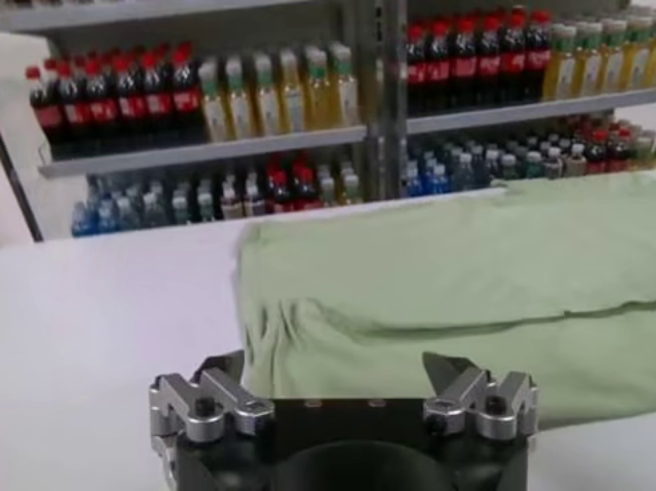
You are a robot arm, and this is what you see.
The estimated distance from the surface at (381, 194) to the surface at (263, 196) is 0.34 meters.
Between the surface at (573, 192) and the surface at (456, 118), the one more in the foreground is the surface at (573, 192).
The surface at (263, 196) sits 1.29 meters from the camera.
